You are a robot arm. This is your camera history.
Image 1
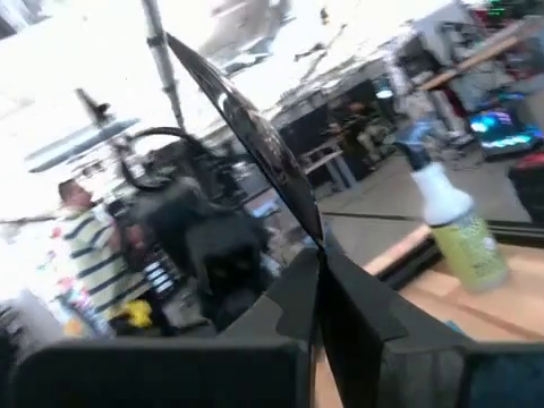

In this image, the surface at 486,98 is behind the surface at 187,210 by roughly 2.98 metres.
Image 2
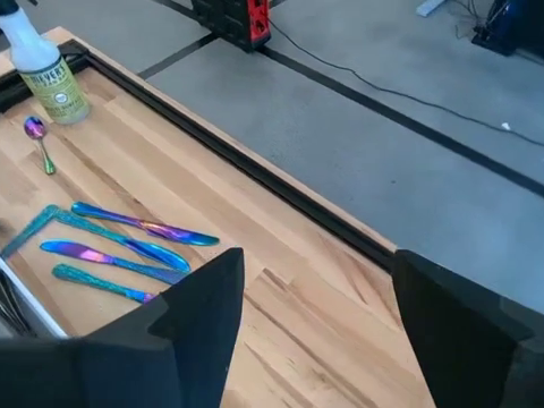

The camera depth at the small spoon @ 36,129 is 0.65 metres.
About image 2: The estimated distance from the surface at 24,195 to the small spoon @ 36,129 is 0.14 metres.
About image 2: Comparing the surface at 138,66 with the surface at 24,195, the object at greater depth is the surface at 138,66.
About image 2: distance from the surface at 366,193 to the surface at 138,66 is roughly 1.38 metres
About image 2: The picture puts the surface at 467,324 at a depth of 0.07 metres.
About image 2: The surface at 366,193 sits 1.47 metres from the camera.
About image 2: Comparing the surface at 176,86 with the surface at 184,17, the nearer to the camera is the surface at 176,86.
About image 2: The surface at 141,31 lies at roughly 2.16 metres from the camera.
